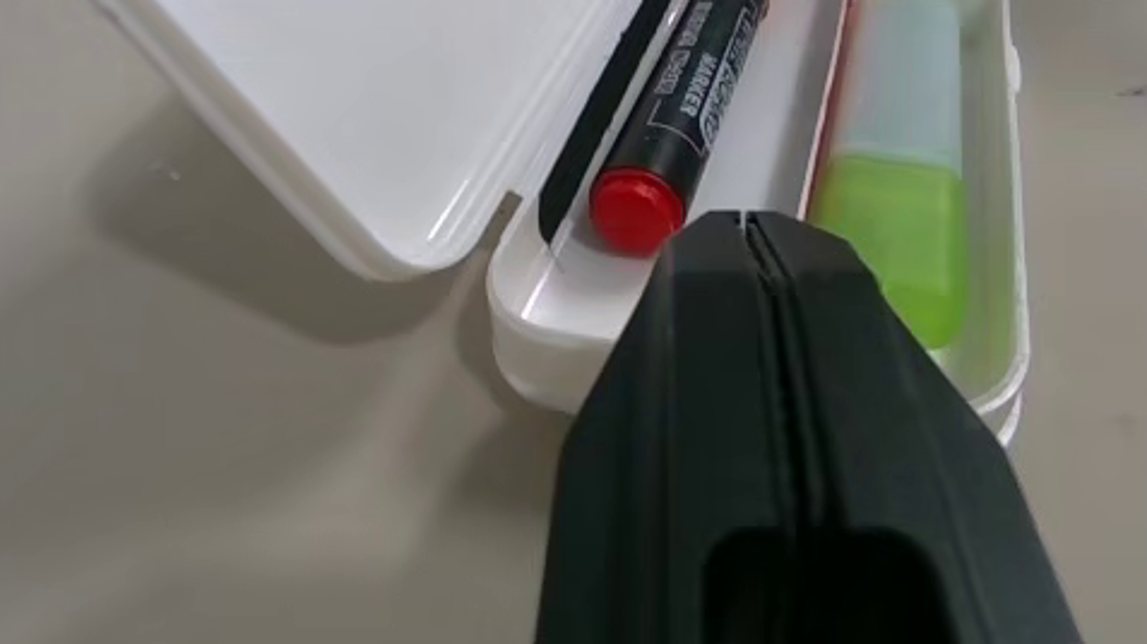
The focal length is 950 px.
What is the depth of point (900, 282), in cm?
17.1
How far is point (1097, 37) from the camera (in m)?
0.263
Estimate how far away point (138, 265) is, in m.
0.196
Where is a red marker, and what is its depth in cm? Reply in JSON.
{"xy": [640, 193], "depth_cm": 19.0}
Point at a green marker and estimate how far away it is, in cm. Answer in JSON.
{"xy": [890, 174], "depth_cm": 18.9}
